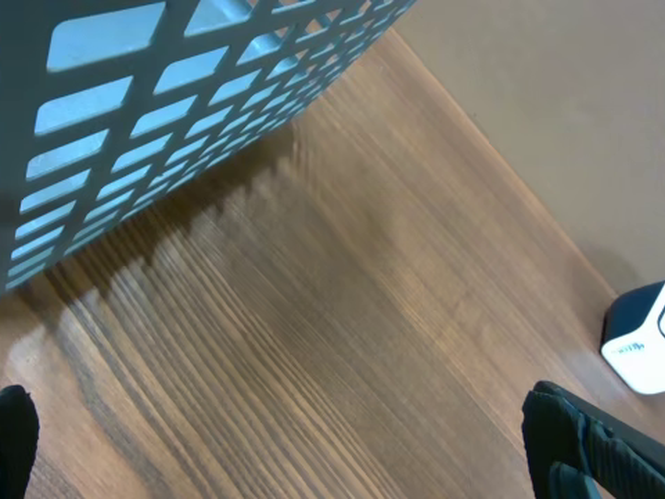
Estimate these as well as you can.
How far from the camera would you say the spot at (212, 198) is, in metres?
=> 0.349
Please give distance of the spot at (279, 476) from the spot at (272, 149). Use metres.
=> 0.270
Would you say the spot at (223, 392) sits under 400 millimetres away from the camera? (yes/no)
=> yes
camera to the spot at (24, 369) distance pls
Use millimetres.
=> 228
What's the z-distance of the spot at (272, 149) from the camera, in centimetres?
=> 41.2
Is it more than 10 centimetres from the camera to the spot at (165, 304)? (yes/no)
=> yes
